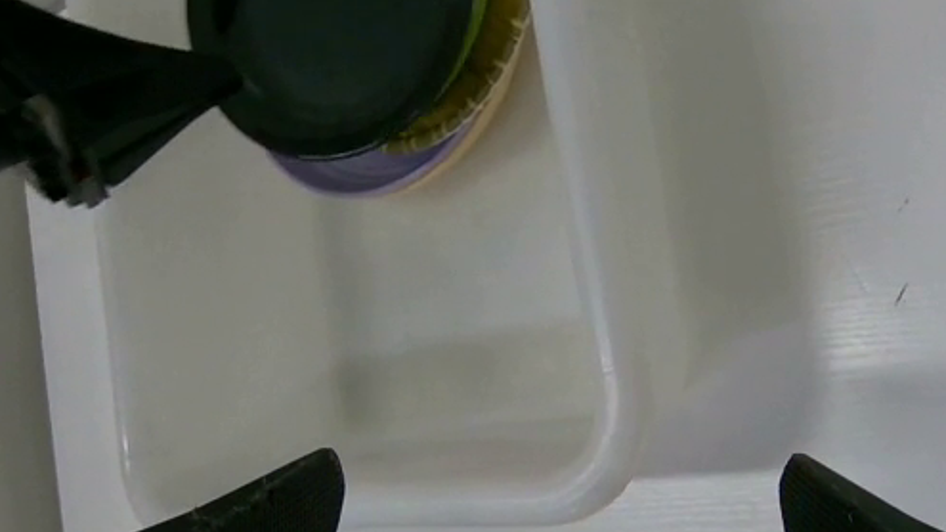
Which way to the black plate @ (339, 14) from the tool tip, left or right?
left
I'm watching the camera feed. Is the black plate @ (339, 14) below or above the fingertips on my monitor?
above
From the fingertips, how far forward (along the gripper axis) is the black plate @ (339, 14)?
around 309 millimeters
